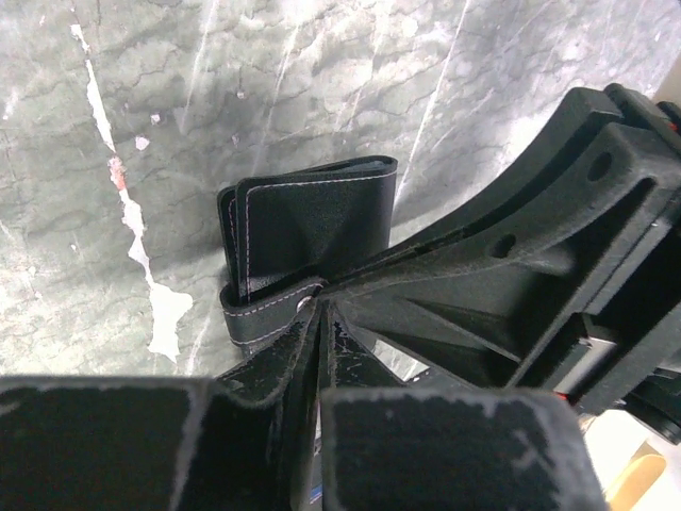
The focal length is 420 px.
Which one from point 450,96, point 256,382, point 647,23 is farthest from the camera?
point 647,23

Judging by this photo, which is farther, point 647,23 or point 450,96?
point 647,23

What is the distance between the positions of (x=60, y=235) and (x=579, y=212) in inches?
5.90

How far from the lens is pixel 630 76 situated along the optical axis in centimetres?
27.9

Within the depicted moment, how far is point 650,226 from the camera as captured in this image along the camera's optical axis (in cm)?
10.2

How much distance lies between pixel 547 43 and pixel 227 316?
211 millimetres

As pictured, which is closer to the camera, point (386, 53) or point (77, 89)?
point (77, 89)

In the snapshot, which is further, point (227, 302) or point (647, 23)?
point (647, 23)

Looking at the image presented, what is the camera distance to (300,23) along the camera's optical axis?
0.140 m

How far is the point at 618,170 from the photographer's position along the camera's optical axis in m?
0.098

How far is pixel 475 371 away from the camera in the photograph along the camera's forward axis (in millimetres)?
160

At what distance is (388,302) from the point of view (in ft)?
0.521

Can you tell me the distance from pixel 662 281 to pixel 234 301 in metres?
0.141

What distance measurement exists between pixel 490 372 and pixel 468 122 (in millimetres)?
123

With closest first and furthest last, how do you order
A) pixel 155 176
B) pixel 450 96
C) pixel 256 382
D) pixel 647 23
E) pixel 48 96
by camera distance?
pixel 256 382, pixel 48 96, pixel 155 176, pixel 450 96, pixel 647 23

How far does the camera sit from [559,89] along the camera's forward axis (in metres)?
0.241

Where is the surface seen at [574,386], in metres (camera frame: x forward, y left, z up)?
(0.135, -0.077, -0.042)

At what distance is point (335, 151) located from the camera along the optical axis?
6.79 inches

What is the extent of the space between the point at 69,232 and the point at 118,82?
49 millimetres

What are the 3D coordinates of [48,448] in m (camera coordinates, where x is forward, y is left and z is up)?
(0.032, 0.022, -0.015)

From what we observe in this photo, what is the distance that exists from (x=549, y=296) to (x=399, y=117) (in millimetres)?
99

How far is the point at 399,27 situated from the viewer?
16.2 centimetres

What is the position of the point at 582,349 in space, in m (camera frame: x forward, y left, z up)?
(0.122, -0.072, -0.027)
